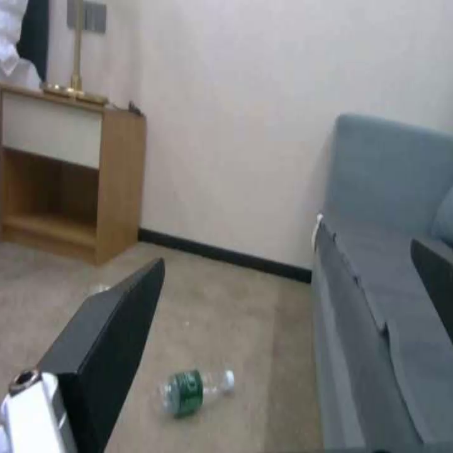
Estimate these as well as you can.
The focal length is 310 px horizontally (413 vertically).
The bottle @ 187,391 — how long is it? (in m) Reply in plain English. I make the bottle @ 187,391 about 0.167 m.
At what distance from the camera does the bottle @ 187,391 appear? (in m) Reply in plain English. Around 0.635 m.
